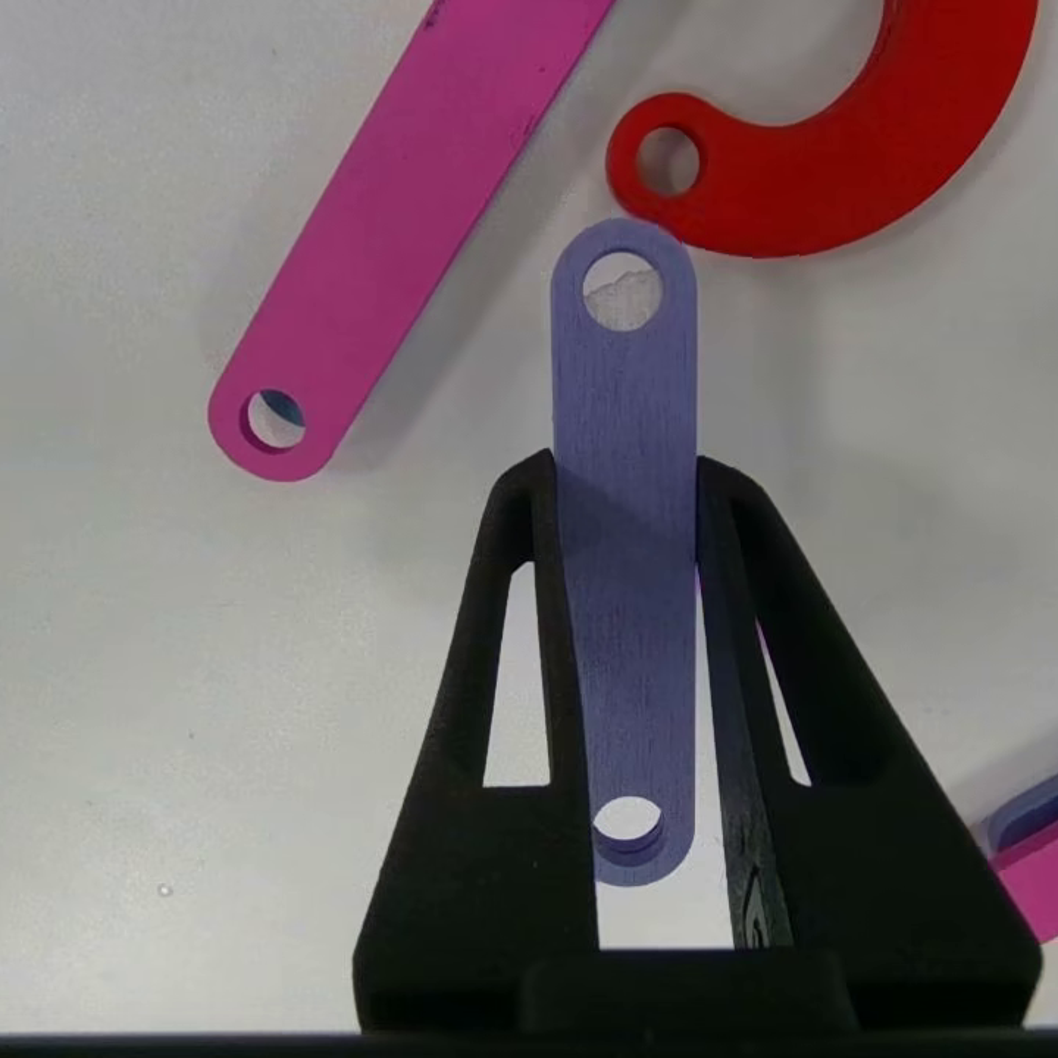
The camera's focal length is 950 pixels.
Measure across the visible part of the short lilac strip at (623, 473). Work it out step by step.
Physical size ~ 9.0 cm
Edges: (623, 219), (623, 886)
Size in pixels = 886 - 219 = 667 px
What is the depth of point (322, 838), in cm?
17.9
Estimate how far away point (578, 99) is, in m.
0.138
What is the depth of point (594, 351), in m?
0.115
